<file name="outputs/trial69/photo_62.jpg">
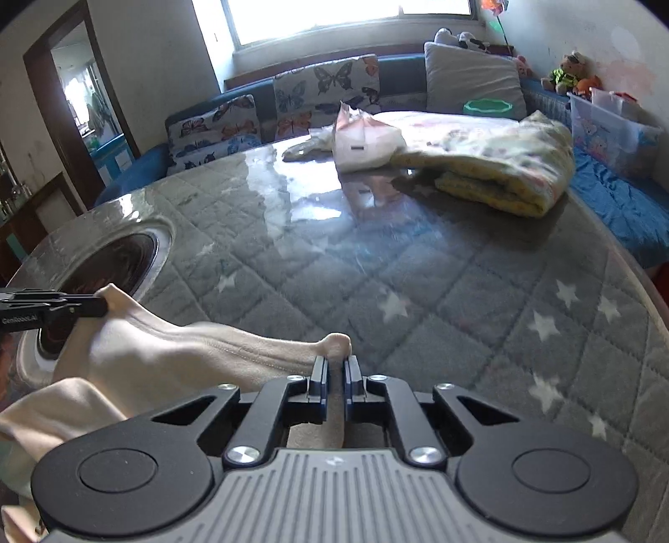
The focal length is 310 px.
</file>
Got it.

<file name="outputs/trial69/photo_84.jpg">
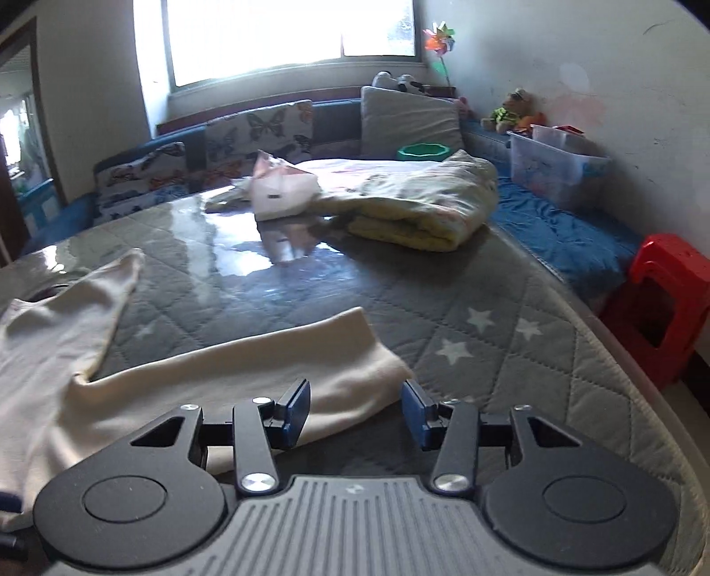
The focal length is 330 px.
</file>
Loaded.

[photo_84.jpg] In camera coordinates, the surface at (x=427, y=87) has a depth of 1.743 m.
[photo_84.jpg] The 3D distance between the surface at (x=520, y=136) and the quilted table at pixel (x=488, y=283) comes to 1.323 m.
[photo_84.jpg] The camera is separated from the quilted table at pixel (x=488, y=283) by 0.264 m.
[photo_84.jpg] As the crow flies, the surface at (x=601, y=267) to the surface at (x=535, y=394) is 0.906 m.
